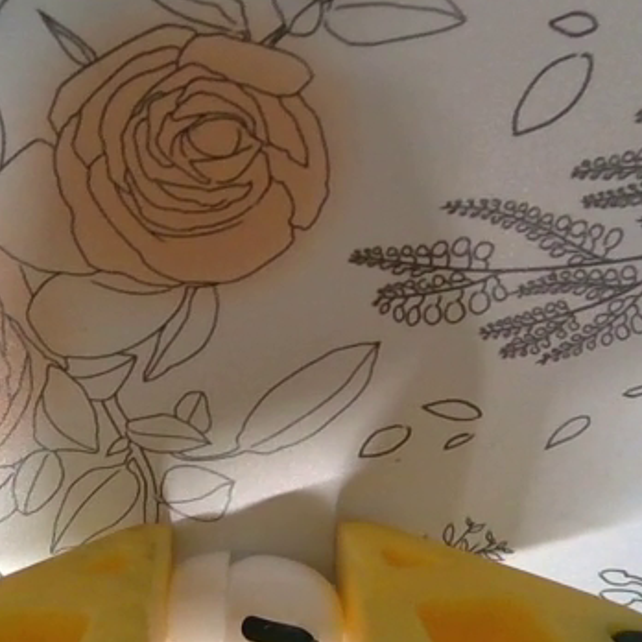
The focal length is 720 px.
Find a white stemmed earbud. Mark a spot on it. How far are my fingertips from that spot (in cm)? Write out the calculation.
Where the fingertips would meet: at (254, 556), depth ≈ 9.3 cm
White stemmed earbud: at (259, 618), depth ≈ 8.1 cm
Ahead = object depth - fingertip depth = 8.1 - 9.3 = -1.2 cm
Right of the fingertips ≈ 0.0 cm
Down from the fingertips ≈ 0.3 cm
Distance = √(ahead² + right² + down²) = √((-1.2)² + 0.0² + 0.3²) = 1.2 cm
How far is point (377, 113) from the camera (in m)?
0.067
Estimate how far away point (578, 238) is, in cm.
7.3
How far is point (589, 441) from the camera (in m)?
0.085
